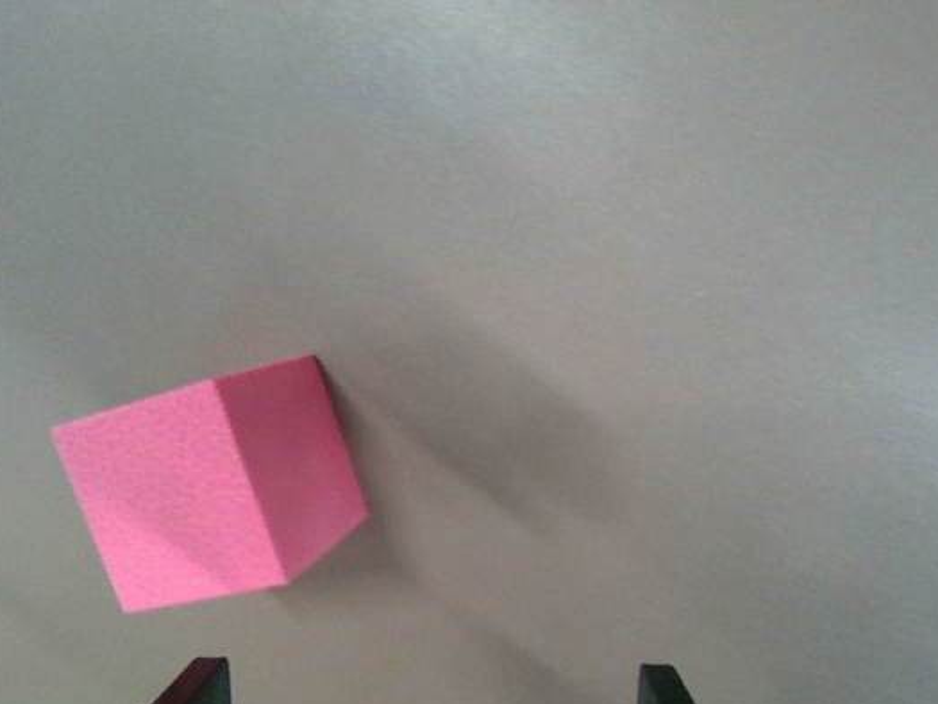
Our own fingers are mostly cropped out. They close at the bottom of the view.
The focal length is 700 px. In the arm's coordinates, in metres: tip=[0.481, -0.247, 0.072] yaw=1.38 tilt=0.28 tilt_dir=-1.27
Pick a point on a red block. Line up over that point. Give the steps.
Red block: pixel (208, 483)
Spot straight below the gripper: (504, 568)
Error right in the picture ≈ -0.070 m
Error up in the picture ≈ 0.044 m
Picture right, in the arm's axes = (cos(yaw), sin(yaw)) = (cos(1.38), sin(1.38)) = (0.190, 0.982)
Picture up, in the arm's axes = (-sin(yaw), cos(yaw)) = (-0.982, 0.190)
Move = error right × picture right + error up × picture up = -0.070 × (0.190, 0.982) + 0.044 × (-0.982, 0.190) = (-0.057, -0.060) m
Goal = tip + move = (0.481, -0.247) + (-0.057, -0.060) = (0.424, -0.307) m
Distance to move = √((-0.057)² + (-0.060)²) = 0.083 m
Lined up before the move (within 0.02 m)? 0.083 ≥ 0.02, so no
